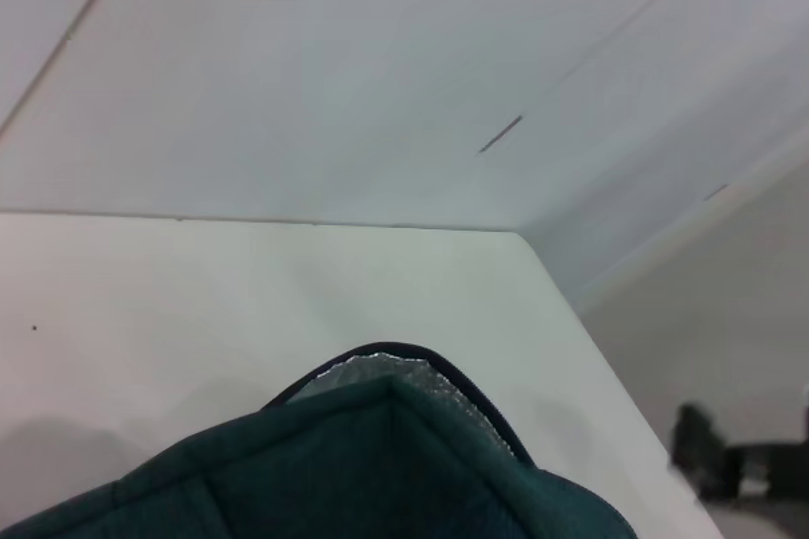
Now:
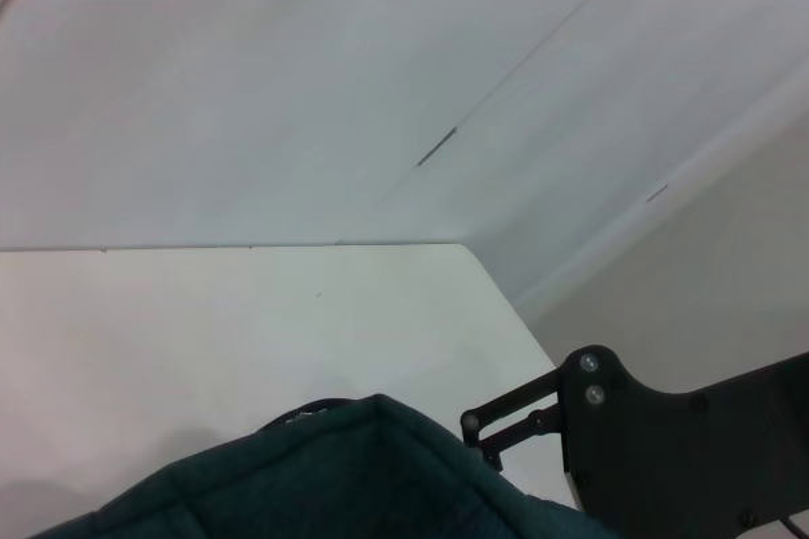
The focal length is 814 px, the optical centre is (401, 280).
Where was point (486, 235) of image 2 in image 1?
[542, 225]
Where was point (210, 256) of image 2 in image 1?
[277, 231]
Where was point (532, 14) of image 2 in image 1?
[605, 5]
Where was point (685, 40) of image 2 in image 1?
[756, 37]
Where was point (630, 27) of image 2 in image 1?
[701, 21]
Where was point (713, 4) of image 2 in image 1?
[787, 2]
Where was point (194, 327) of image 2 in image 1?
[261, 298]
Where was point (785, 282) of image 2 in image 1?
out of view
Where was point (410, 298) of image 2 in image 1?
[465, 282]
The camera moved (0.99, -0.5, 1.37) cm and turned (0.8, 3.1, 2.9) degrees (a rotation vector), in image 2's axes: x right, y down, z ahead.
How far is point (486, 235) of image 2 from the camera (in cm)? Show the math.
Same point in image 1: (542, 225)
Lens distortion: small
Without the rotation = (542, 225) rotated by (-0.8, -3.1, -2.9) degrees = (494, 231)
Disparity in x = 494 − 486 = 8 px, too small to triangulate
Depth ≈ 93.0 cm
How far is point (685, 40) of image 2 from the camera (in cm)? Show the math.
Same point in image 1: (756, 37)
Lens distortion: small
Without the rotation = (756, 37) rotated by (-0.8, -3.1, -2.9) degrees = (691, 38)
Disparity in x = 691 − 685 = 6 px, too small to triangulate
Depth ≈ 73.3 cm
